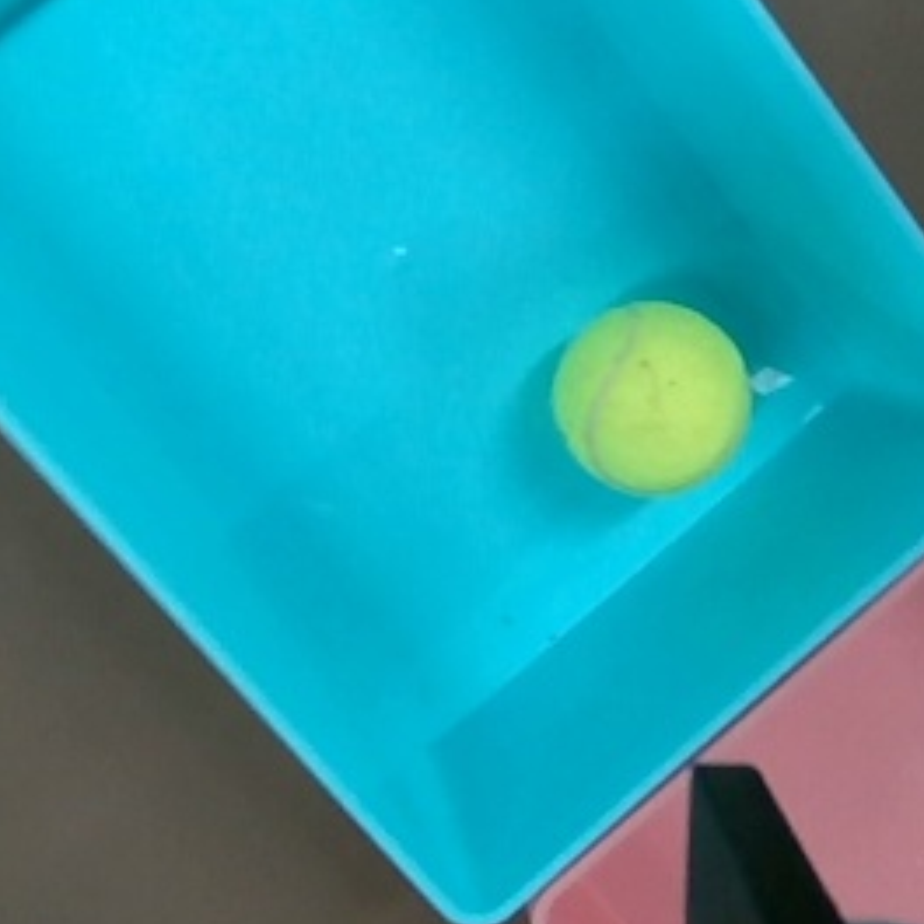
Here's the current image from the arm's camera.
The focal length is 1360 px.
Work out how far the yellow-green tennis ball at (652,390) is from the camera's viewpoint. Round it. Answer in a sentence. In this image, the depth of the yellow-green tennis ball at (652,390) is roughly 44 centimetres.
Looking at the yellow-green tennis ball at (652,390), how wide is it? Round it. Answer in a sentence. The width across the yellow-green tennis ball at (652,390) works out to 6 centimetres.
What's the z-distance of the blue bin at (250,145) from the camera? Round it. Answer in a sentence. The blue bin at (250,145) sits 47 centimetres from the camera.
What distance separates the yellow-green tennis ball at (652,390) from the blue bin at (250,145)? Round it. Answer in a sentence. Measured in 3D, the distance from the yellow-green tennis ball at (652,390) to the blue bin at (250,145) is 16 centimetres.
